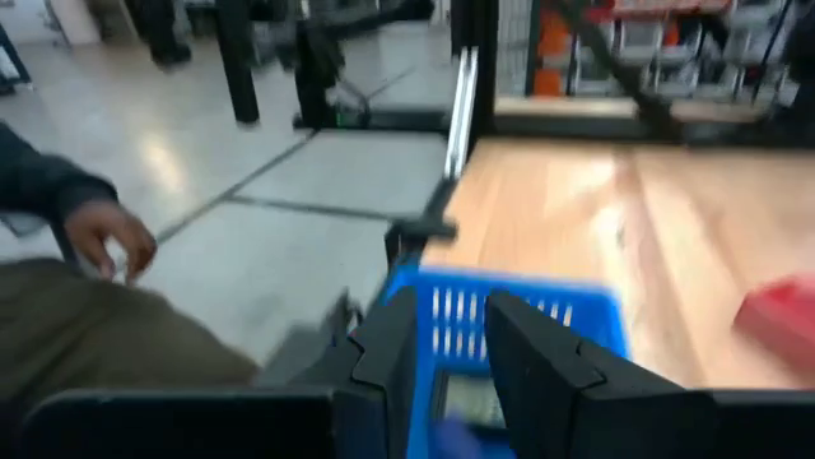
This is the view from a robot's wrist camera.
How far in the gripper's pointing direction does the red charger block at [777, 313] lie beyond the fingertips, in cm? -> 9.8 centimetres
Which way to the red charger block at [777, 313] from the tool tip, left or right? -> right
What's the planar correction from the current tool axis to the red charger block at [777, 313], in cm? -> right: 19.1 centimetres, then down: 6.6 centimetres
